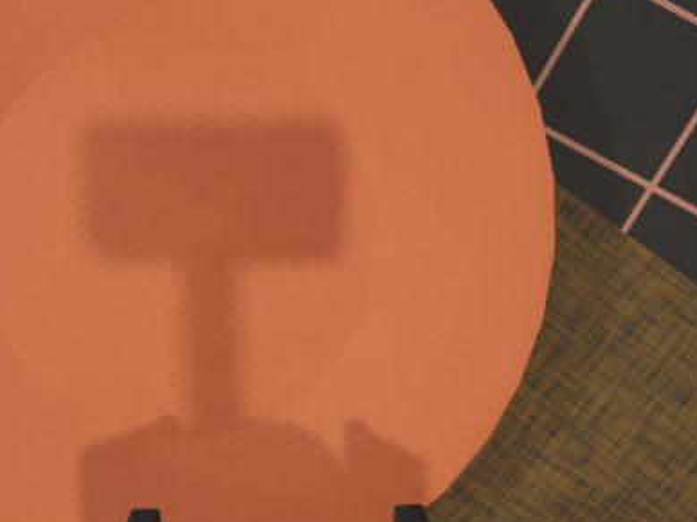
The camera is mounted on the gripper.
Q: How far is the plate at 173,218 from me, looking through this camera?
A: 13.6 cm
B: 20.6 cm
A: B
Q: Could you work out the distance between pixel 447,186 and the plate at 173,218?
A: 9.3 cm
B: 14.3 cm
A: A
Q: I want to know how far pixel 420,420 is from pixel 236,189.
A: 4.6 cm
B: 10.1 cm
A: B
Q: Distance of pixel 447,186 from the lens?
A: 9.2 cm
B: 20.3 cm
C: 13.7 cm
A: B
Q: If I'm looking through this camera, how far away is pixel 199,413?
A: 21.1 cm
B: 12.9 cm
A: A
Q: Estimate how far from the lens pixel 96,87 is.
A: 9.6 cm
B: 20.2 cm
A: B
Q: Checking: how far is pixel 420,420 from my camera right now?
A: 20.4 cm
B: 12.8 cm
A: A
